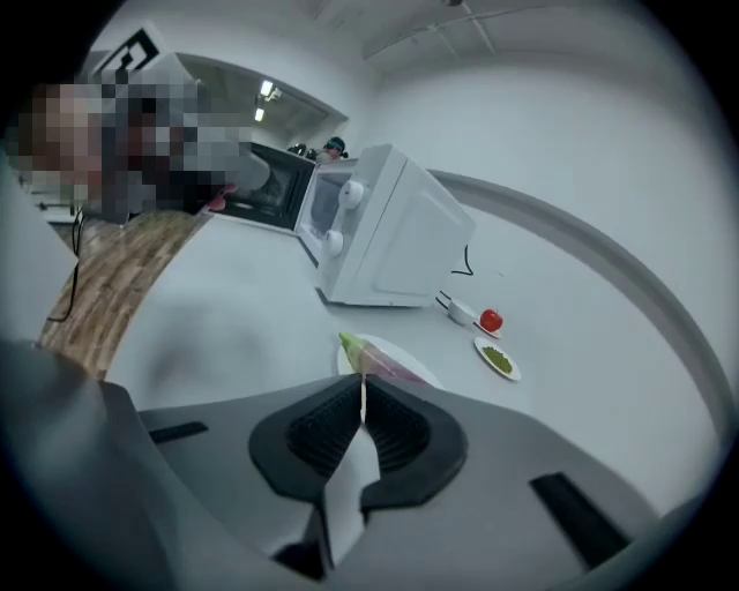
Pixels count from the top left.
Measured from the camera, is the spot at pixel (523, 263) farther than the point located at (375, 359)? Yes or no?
yes

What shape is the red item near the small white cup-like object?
It is round, like a ball or a tomato.

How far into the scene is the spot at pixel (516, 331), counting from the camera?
Approximately 89.6 cm.

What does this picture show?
A gripper's wide-angle view of a white table with an open microwave-like appliance, plates holding food-like items, and a white wall behind.

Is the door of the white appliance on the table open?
Yes, it is open.

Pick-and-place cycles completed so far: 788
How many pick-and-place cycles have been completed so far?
788 cycles

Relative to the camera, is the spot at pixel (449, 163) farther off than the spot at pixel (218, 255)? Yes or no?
yes

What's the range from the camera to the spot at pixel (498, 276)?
Somewhere near 100.6 cm.

